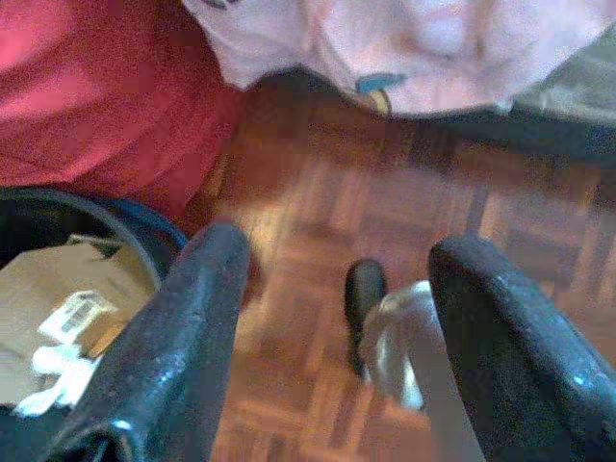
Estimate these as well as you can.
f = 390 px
Q1. Depth comparison between point (154, 41) and point (526, 85): which is farther?
A1. Point (154, 41).

Q2. Find the distance between point (38, 303) and the camera.
A2. Roughly 46.6 cm.

Q3. What is the Euclidean distance between point (339, 19) and point (375, 283)?
A3. Roughly 40.5 cm.

